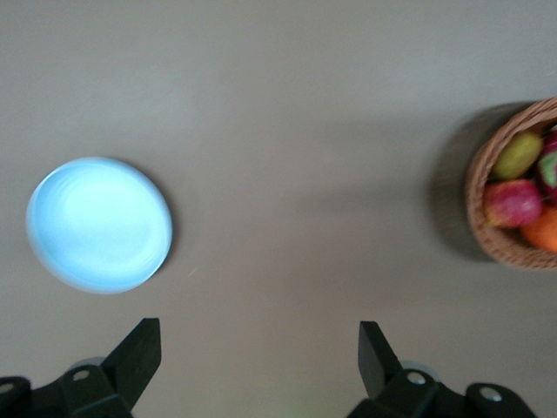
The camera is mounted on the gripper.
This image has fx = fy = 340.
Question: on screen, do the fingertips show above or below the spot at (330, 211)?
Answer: below

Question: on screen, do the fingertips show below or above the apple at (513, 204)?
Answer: below

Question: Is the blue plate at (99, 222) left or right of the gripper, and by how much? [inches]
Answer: left by 10 in

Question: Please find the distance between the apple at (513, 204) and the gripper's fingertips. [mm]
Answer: approximately 430 mm

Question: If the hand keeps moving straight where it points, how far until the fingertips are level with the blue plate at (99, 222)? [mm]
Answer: approximately 340 mm

